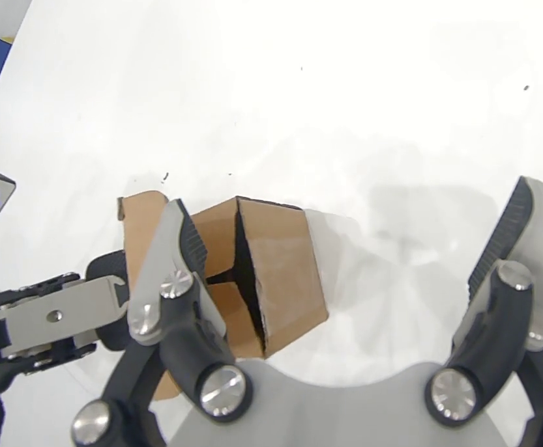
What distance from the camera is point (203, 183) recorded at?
30.0cm

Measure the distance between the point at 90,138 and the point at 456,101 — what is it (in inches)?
15.89

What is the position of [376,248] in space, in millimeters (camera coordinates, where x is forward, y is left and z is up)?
(211, -74, -18)

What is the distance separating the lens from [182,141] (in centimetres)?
31.9

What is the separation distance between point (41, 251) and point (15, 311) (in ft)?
1.035

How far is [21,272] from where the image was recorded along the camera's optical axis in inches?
17.37

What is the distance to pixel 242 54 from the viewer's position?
29.1 cm

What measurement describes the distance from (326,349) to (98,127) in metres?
0.359

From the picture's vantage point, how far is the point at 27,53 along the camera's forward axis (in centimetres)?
52.7

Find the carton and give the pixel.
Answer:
(278, 269)

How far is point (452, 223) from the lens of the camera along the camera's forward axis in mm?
185

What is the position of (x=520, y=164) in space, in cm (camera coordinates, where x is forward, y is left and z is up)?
(16.5, -15.5, 3.5)

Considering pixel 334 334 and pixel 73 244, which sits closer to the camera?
pixel 334 334

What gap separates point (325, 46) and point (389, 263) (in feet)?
0.608

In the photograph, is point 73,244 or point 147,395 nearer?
point 147,395

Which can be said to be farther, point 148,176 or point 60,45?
point 60,45

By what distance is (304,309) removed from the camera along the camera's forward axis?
0.662 ft

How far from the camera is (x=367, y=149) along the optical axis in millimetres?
219
